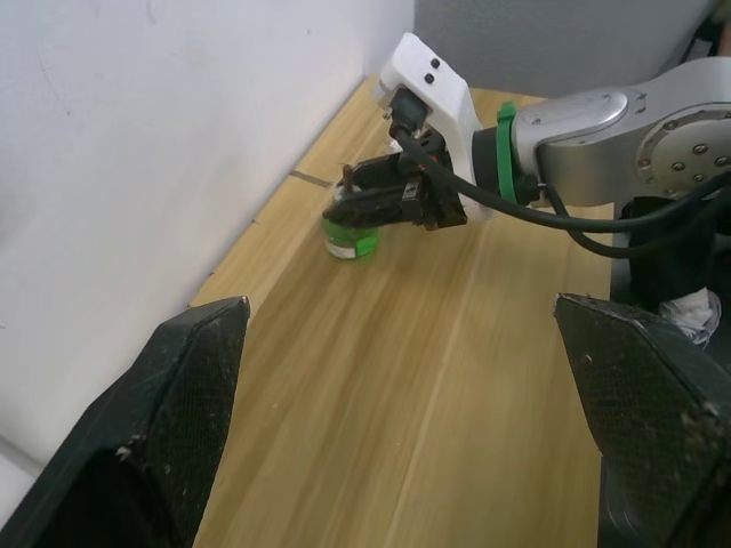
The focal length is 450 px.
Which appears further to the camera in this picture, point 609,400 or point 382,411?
point 382,411

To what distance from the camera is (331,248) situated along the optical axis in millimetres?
350

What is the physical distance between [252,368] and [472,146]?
0.196 meters

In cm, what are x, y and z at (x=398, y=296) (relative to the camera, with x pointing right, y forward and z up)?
(2.3, 32.2, -1.8)

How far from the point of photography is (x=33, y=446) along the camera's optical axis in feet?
0.824

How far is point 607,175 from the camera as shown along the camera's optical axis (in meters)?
0.235

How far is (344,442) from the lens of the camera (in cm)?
25.8

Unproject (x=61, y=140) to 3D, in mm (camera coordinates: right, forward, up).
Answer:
(-153, 222, 65)

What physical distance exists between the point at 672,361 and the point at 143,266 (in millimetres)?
305

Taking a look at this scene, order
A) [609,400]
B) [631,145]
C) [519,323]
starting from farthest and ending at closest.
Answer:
[519,323], [631,145], [609,400]

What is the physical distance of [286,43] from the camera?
0.392 metres

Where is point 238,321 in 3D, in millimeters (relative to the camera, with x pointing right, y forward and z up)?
(-27, 94, -11)

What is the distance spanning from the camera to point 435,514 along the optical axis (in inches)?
9.07

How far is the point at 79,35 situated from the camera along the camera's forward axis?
218 mm

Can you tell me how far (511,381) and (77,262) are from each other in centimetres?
26.2

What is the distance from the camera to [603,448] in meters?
0.082

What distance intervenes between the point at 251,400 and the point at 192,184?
6.34 inches

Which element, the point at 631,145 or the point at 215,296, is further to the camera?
the point at 215,296

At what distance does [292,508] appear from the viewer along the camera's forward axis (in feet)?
0.781

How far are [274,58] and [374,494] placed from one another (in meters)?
0.344

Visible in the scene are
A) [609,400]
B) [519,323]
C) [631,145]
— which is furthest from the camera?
[519,323]

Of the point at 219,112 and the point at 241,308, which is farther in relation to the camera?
the point at 219,112

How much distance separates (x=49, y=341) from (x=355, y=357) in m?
0.176
